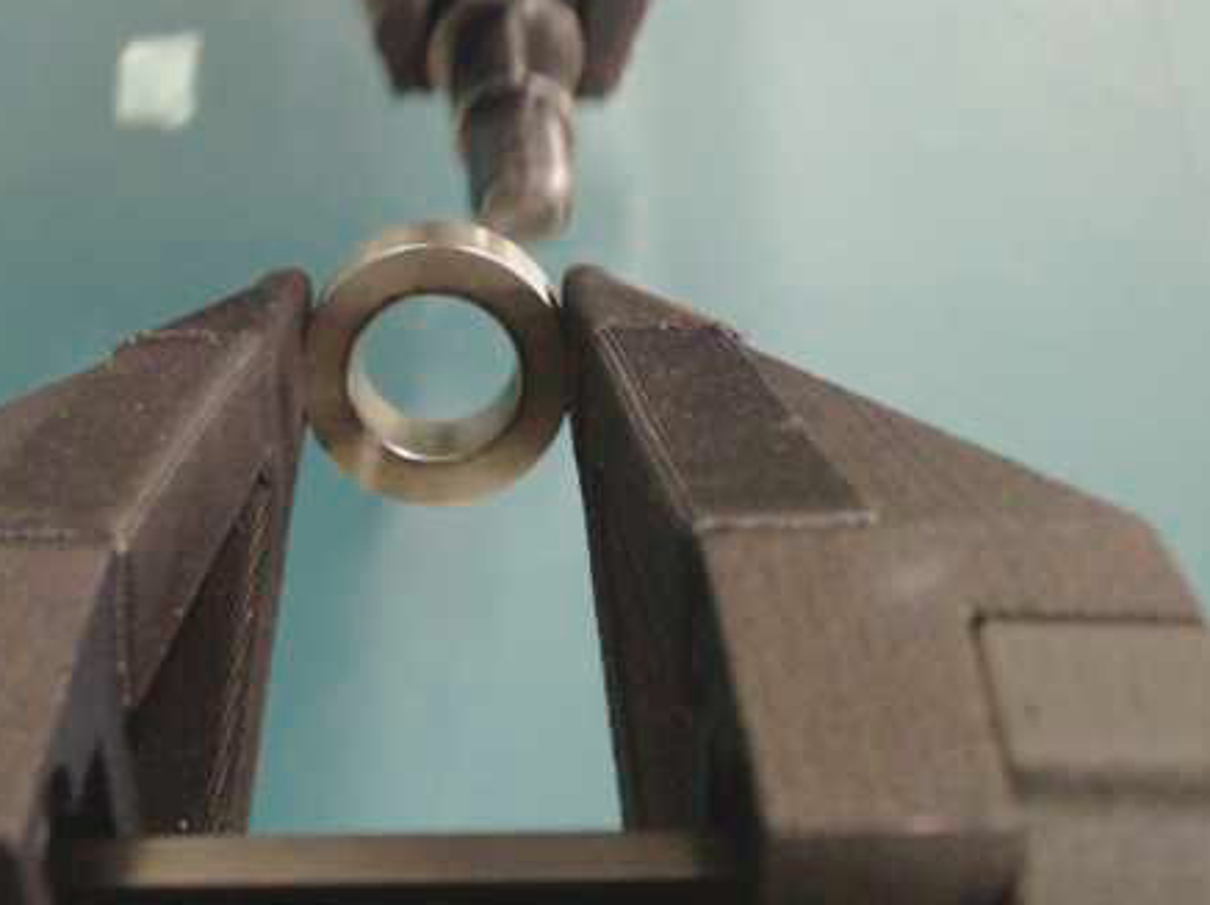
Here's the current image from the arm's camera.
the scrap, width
About 0.5 inches, judging by the image.
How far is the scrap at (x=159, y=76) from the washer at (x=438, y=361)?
Straight line: 2.7 inches.
